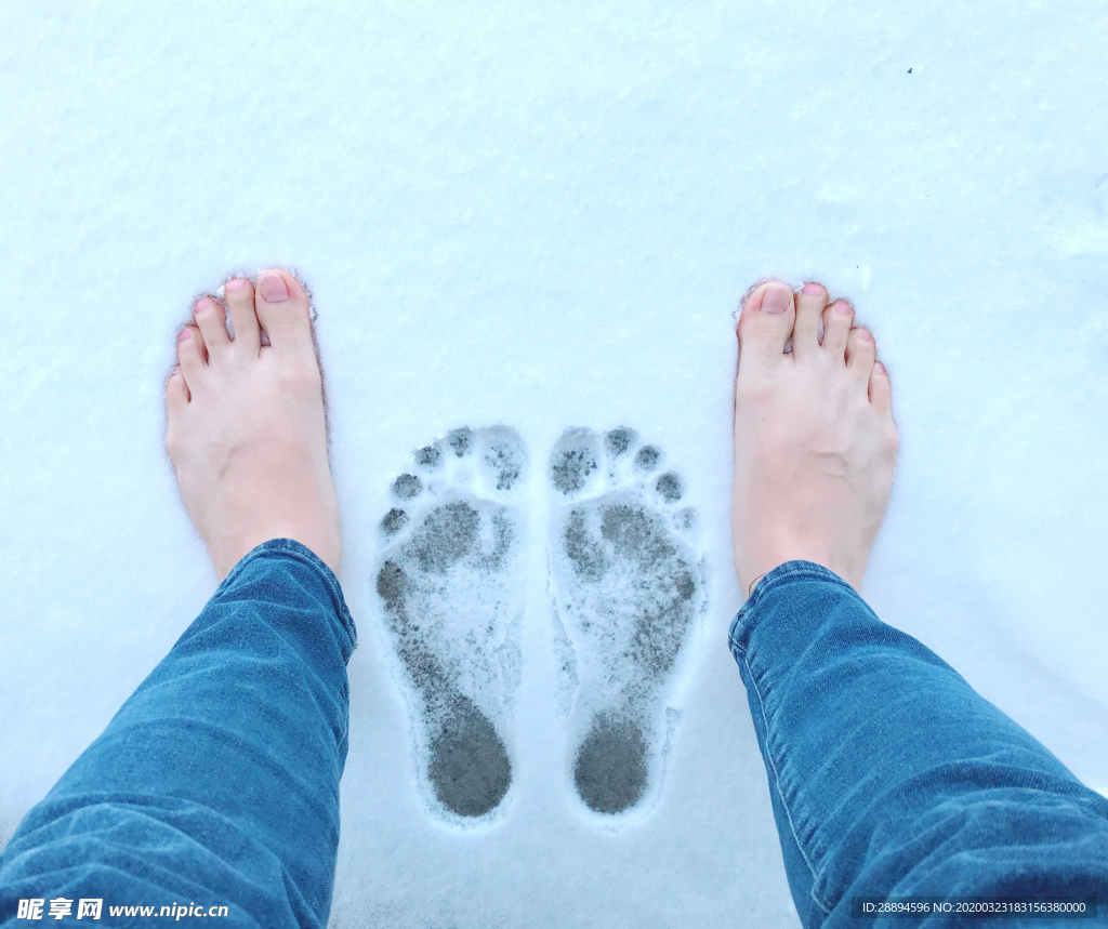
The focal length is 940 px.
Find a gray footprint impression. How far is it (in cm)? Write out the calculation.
Position in the image: (459, 609)
Edge pixels: (459, 429), (459, 815)
Span in pixels = 815 - 429 = 386 px
Physical span: about 23.3 cm
Depth = focal length * physical span / span in pixels = 940 * 23.3 / 386 = 56.7 cm
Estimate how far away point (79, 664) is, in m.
0.57
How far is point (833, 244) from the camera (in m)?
0.55
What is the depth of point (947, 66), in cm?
53.7
